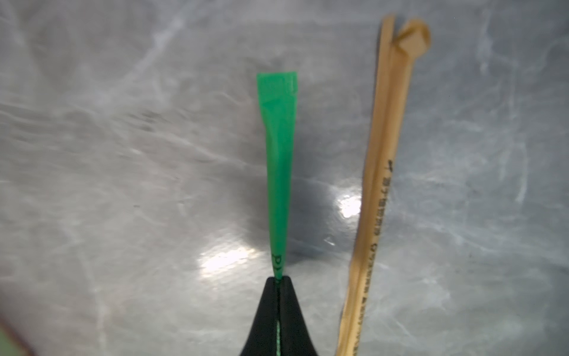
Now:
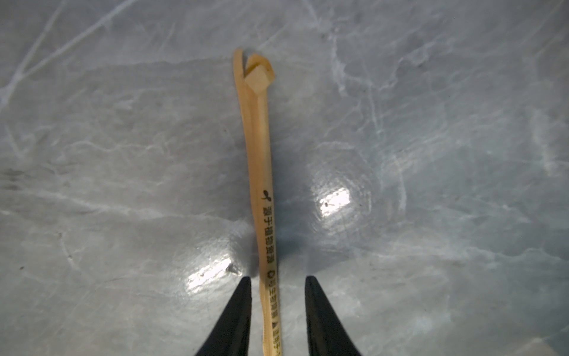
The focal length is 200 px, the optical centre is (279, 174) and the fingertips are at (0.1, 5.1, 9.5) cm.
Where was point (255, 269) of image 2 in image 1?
[350, 241]
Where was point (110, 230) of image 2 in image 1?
[223, 182]
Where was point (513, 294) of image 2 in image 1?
out of view
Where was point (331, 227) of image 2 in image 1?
[438, 211]
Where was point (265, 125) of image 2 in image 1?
[406, 93]
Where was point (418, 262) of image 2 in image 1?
[522, 261]
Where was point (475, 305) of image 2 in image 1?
out of view
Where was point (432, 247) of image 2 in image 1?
[542, 248]
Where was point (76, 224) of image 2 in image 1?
[194, 171]
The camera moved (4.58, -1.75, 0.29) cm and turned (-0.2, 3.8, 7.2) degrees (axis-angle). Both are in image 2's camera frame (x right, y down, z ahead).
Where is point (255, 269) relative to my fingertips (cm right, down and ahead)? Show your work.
In image 1: (350, 241)
Lens distortion: small
With the camera's turn undone = (350, 241) rotated by (0.2, -3.8, -7.2) degrees = (343, 230)
Parallax in x = 343 - 255 = 88 px
Pixels from centre = 343 - 279 = 64 px
Depth = (focal length * move right - pixels from centre * move ahead) / parallax = (200 * 4.58 - 64 * 0.29) / 88 = (916 - 18.56) / 88 = 897.44 / 88 = 10.2 cm
Right of the camera: about -1.2 cm
Down from the camera: about 4.5 cm
Offset = (right, down, depth) - fingertips = (-1.2, 4.5, 10.2) - (0.1, 5.1, 9.5) = (-1.3, -0.6, 0.7) cm
Would closing now pinch that exact spot? maybe
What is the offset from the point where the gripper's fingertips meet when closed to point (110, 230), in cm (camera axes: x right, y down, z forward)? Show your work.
In image 1: (223, 182)
Lens distortion: small
With the camera's turn undone = (223, 182) rotated by (0.2, -3.8, -7.2) degrees = (210, 189)
Parallax in x = 210 - 110 = 100 px
Pixels from centre = 210 - 279 = -69 px
Depth = (focal length * move right - pixels from centre * move ahead) / parallax = (200 * 4.58 - (-69) * 0.29) / 100 = (916 - (-20.01)) / 100 = 936.01 / 100 = 9.4 cm
Right of the camera = (x - centre x) * depth / focal length = (110 - 279) * 9.4 / 200 = -7.9 cm
Down from the camera = (y - centre y) * depth / focal length = (230 - 174) * 9.4 / 200 = 2.6 cm
Offset = (right, down, depth) - fingertips = (-7.9, 2.6, 9.4) - (0.1, 5.1, 9.5) = (-8.0, -2.5, -0.1) cm
Would closing now pinch that exact spot? no
